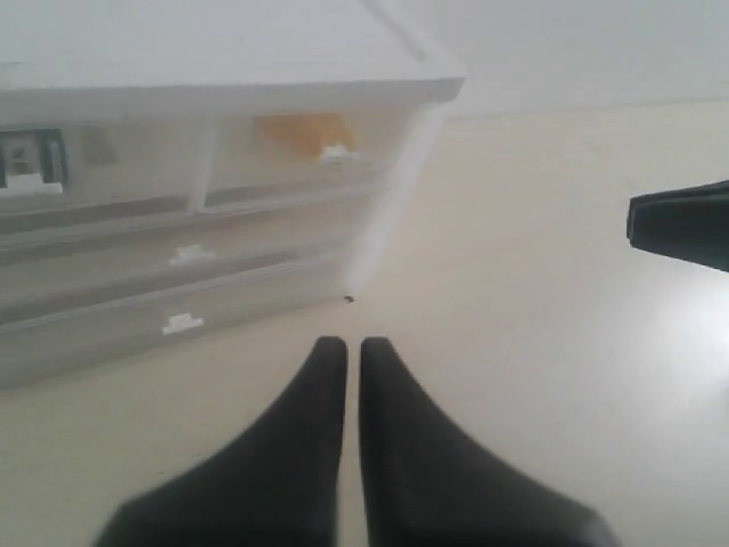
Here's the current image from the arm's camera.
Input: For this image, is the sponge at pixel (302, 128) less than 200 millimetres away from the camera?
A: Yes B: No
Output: B
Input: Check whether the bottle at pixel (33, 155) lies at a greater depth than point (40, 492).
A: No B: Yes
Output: A
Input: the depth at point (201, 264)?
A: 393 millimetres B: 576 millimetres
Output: A
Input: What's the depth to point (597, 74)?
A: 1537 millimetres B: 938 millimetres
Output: B
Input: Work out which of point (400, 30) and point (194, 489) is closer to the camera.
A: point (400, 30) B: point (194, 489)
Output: B
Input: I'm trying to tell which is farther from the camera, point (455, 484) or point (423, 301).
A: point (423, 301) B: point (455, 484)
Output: A
